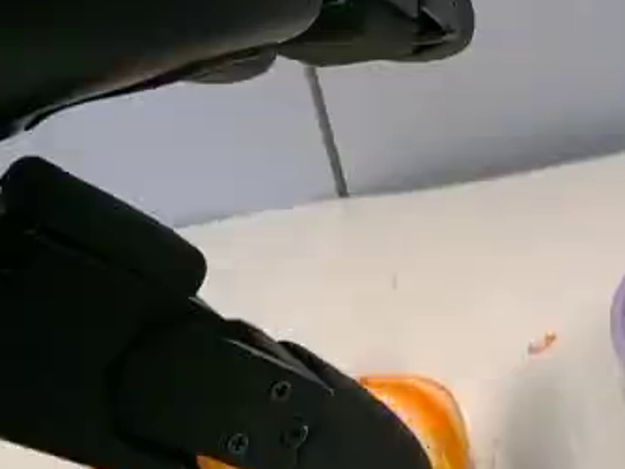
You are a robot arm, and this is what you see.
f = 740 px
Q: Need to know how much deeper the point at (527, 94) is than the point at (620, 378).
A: About 217 mm further away.
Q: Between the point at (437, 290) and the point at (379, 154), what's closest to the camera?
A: the point at (437, 290)
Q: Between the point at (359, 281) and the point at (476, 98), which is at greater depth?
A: The point at (476, 98) is the farther one.
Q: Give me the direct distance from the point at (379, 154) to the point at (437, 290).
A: roughly 177 mm
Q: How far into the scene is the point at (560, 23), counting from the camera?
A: Approximately 442 mm.
